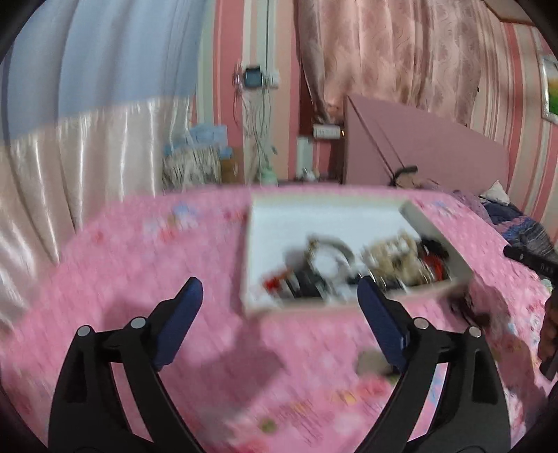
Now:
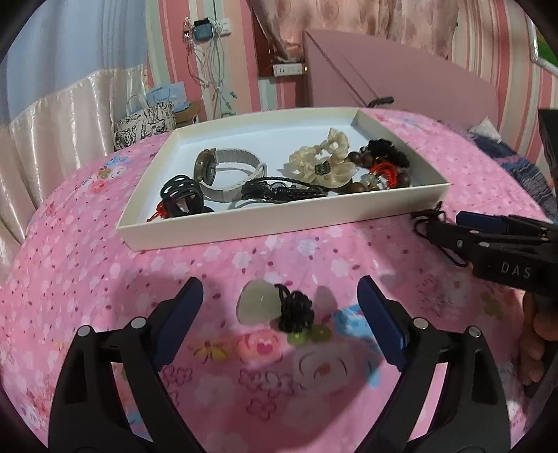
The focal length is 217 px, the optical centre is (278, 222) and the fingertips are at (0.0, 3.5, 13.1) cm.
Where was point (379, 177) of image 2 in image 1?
[430, 269]
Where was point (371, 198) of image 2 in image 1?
[429, 289]
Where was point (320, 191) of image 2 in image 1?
[394, 280]
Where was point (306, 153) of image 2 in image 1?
[382, 248]
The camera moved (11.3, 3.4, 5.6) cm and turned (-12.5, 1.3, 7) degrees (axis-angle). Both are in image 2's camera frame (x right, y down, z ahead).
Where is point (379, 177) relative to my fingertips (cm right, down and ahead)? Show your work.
In image 1: (430, 269)
Lens distortion: too large to triangulate
Depth: about 21.6 cm
Right of the camera: about 11.1 cm
Down from the camera: about -4.9 cm
From the fingertips = (right, down, depth) - fingertips = (11.1, -4.9, 21.6) - (0.0, 3.5, 13.1) = (11.1, -8.4, 8.5) cm
Is that point where the fingertips would close? no
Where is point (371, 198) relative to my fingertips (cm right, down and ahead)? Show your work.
In image 1: (429, 289)
Lens distortion: too large to triangulate
Depth: about 16.5 cm
Right of the camera: about 7.6 cm
Down from the camera: about -2.0 cm
From the fingertips = (right, down, depth) - fingertips = (7.6, -2.0, 16.5) - (0.0, 3.5, 13.1) = (7.6, -5.5, 3.4) cm
Is that point where the fingertips would close? no
